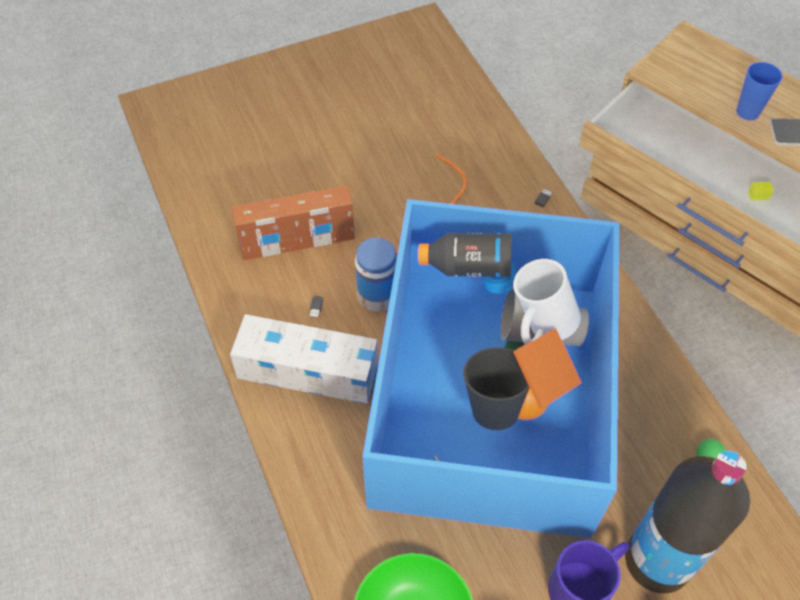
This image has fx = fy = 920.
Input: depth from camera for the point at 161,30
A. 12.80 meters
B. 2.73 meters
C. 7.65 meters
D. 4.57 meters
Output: B. 2.73 meters
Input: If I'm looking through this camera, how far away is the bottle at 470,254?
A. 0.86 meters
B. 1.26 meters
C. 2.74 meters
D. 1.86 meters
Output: B. 1.26 meters
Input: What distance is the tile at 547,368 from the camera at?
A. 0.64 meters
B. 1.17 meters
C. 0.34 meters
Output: B. 1.17 meters
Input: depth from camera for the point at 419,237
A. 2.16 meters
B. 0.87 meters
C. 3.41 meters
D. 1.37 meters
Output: D. 1.37 meters
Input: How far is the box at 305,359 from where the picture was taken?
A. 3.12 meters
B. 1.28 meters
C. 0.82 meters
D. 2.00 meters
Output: B. 1.28 meters
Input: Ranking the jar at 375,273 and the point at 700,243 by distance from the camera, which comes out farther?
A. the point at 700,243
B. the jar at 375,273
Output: A. the point at 700,243
